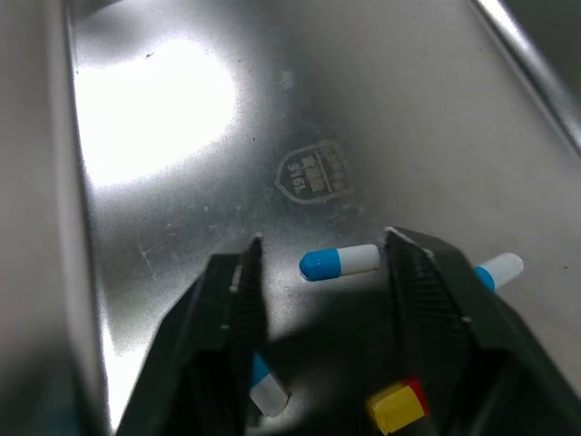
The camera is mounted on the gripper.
Which of the surface at (279, 396) and the surface at (339, 78) is at the front, depth-wise?
(A) the surface at (339, 78) (B) the surface at (279, 396)
B
how far is the blue-white capsule at (339, 262) from the surface at (279, 396) in real life
(A) 37 millimeters (B) 57 millimeters (C) 86 millimeters
A
Estimate how far from the lens the blue-white capsule at (339, 262) is.
(A) 190 millimeters (B) 97 millimeters
B
How much distance lies between the surface at (339, 78) and the surface at (171, 215), point to point?
(A) 74 millimeters (B) 156 millimeters (C) 51 millimeters (D) 108 millimeters
A
Need depth of the surface at (293, 294) from the camera.
(A) 56 millimeters (B) 98 millimeters
B
Tell me how far into the scene the surface at (344, 327) sits, measured from the camera.
(A) 95 millimeters (B) 185 millimeters
A
Could you check which is nearer to the camera, the surface at (171, 215) or the surface at (37, 17)?
(A) the surface at (37, 17) (B) the surface at (171, 215)
B
